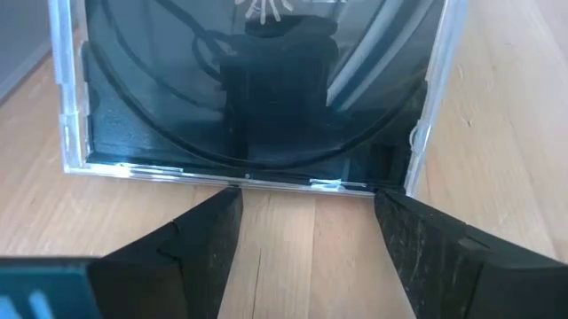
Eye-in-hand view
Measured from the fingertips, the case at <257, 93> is 4.7 centimetres away.
